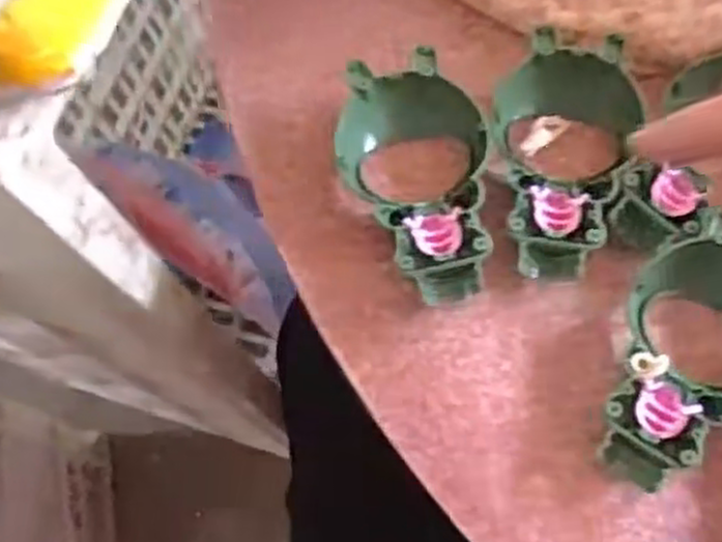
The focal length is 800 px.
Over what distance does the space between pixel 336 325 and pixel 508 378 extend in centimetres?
6.9

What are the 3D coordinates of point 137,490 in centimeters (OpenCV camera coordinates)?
(-28.6, 28.3, 107.2)

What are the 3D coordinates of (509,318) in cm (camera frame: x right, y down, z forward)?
(5.7, 1.8, 30.8)

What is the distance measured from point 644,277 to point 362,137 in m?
0.123

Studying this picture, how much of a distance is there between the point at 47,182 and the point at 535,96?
190 mm

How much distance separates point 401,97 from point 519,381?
0.125 meters

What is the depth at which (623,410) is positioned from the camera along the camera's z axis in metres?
0.273

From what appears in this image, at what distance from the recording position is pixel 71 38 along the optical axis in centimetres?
22.7

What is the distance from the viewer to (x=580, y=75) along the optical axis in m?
0.325

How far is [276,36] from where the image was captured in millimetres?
362

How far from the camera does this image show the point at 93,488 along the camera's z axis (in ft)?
3.226

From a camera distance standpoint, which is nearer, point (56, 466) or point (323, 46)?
point (323, 46)

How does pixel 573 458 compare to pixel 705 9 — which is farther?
pixel 705 9

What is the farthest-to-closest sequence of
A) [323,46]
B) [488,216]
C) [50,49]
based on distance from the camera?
[323,46]
[488,216]
[50,49]

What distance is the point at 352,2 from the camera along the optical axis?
1.218ft

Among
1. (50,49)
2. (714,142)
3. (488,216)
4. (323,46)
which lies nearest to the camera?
(714,142)

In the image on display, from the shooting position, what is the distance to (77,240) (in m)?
0.298

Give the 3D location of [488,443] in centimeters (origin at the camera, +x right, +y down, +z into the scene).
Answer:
(4.7, 6.3, 29.2)

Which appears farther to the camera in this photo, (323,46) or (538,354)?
(323,46)

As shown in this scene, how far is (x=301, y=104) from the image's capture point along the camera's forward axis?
1.146ft

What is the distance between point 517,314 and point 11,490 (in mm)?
674

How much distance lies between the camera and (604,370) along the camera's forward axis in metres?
0.298

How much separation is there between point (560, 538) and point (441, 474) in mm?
47
